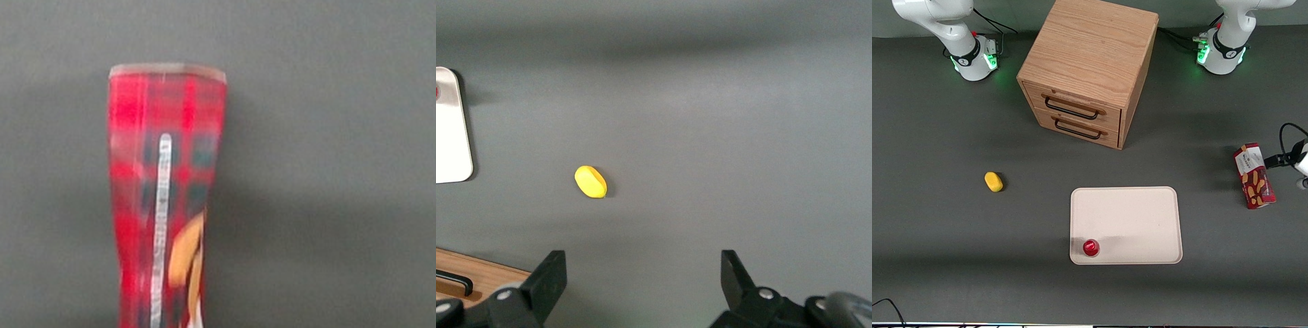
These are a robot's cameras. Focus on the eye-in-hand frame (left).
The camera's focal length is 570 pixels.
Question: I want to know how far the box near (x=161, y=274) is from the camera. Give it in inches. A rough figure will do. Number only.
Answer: 8

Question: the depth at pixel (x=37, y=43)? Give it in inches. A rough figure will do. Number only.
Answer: 11

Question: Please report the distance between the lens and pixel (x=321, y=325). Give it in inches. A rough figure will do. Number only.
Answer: 13

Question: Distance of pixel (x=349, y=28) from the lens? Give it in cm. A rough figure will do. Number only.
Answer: 31

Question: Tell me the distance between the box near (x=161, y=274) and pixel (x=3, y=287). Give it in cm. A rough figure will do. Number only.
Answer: 15

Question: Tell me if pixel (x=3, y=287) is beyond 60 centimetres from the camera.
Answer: No.

